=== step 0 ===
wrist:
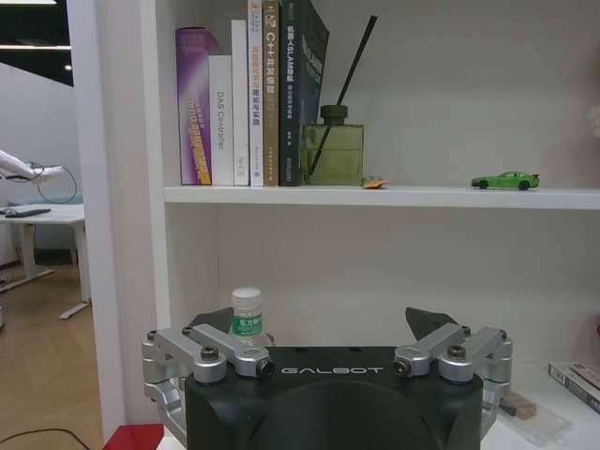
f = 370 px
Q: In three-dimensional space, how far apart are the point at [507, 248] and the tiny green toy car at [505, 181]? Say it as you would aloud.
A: Twenty-four centimetres
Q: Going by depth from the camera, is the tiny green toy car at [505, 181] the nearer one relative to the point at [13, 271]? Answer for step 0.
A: Yep
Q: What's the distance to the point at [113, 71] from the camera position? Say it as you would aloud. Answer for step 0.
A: Sixty-six centimetres
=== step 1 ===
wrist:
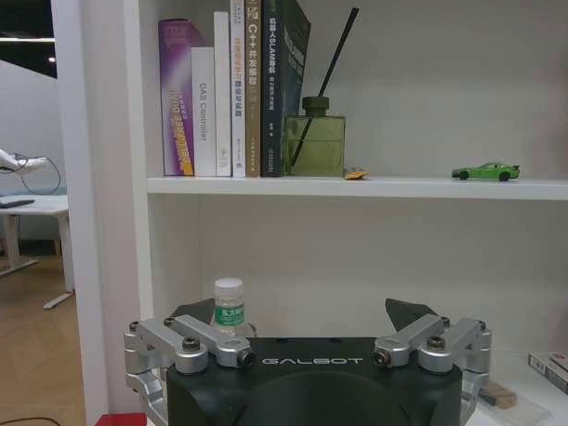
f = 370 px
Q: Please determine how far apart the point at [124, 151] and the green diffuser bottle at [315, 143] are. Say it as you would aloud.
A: Thirty-eight centimetres
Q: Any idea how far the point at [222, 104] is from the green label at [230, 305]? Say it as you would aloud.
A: Twenty-seven centimetres
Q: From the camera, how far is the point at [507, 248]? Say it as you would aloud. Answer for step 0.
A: Sixty-eight centimetres
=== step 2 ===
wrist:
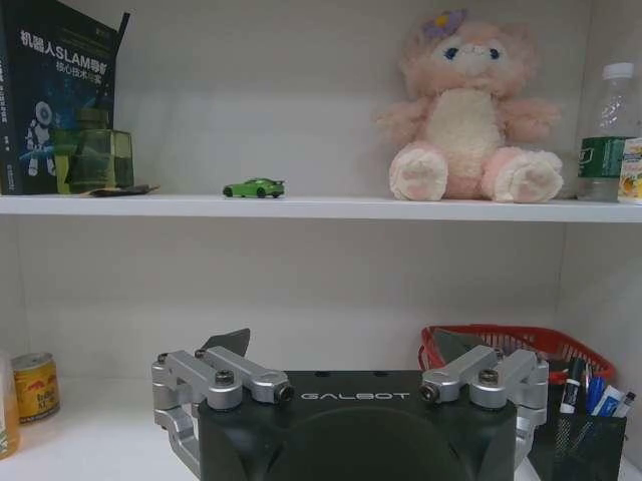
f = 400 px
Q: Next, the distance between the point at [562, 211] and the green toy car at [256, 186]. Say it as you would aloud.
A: Thirty-five centimetres
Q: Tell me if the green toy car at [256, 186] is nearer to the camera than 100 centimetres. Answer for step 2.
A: Yep
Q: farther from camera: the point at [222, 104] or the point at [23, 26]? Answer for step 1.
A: The point at [23, 26]
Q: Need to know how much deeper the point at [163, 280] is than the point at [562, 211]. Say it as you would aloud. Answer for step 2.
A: Twenty-six centimetres
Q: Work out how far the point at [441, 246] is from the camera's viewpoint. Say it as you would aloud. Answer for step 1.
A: Sixty-nine centimetres
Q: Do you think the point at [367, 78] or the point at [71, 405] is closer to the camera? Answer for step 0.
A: The point at [367, 78]
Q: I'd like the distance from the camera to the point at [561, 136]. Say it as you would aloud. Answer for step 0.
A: Sixty-four centimetres
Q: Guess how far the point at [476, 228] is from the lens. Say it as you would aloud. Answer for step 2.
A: Sixty-eight centimetres
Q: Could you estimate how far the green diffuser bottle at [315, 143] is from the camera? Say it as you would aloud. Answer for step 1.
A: Fifty-four centimetres
